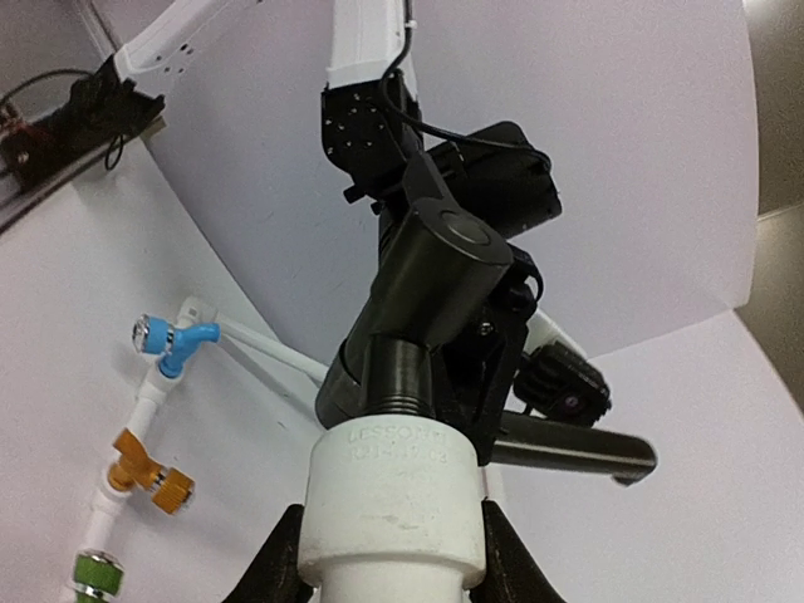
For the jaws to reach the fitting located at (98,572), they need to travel 8.4 in to the left, 7.2 in down and 1.9 in forward.
